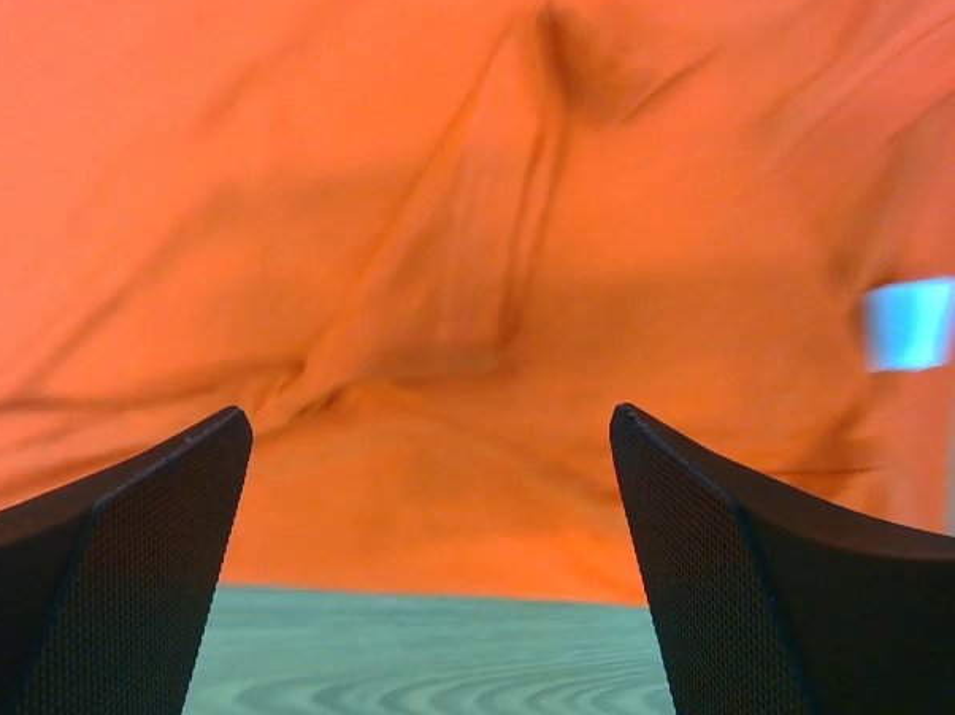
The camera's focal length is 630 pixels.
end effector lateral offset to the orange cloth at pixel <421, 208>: Left by 0.4 centimetres
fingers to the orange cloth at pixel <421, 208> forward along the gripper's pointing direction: 9.0 centimetres
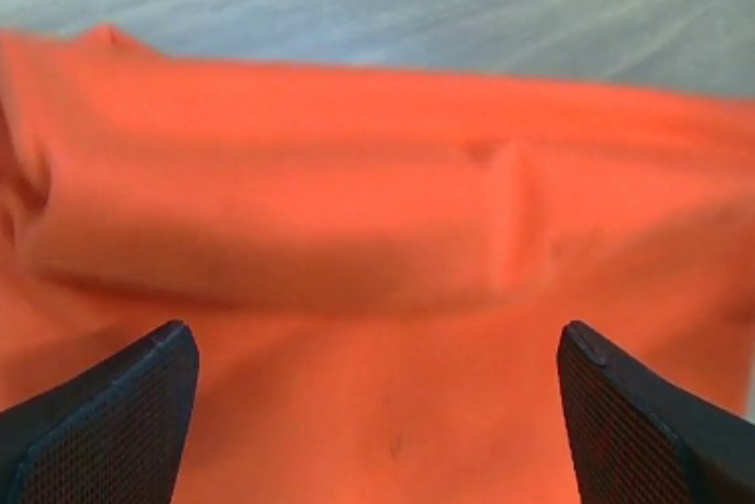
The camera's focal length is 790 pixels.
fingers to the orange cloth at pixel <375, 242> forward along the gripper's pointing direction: 3.0 centimetres
